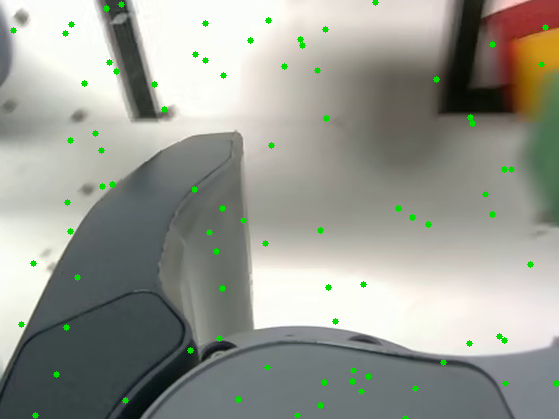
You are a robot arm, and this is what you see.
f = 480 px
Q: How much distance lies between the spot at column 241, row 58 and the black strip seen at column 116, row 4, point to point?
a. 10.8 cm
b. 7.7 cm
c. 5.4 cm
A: b
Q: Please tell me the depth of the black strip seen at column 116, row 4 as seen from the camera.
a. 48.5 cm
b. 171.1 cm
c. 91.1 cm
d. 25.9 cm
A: d
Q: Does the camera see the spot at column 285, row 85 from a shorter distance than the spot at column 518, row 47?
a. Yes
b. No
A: b
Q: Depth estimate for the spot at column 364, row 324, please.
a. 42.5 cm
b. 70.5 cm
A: a
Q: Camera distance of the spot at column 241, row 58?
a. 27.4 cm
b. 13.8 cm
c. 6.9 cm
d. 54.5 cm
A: a
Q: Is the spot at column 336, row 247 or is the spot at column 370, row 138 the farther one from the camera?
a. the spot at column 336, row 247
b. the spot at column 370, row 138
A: a
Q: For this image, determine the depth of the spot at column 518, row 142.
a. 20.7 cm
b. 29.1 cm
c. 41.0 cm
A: b
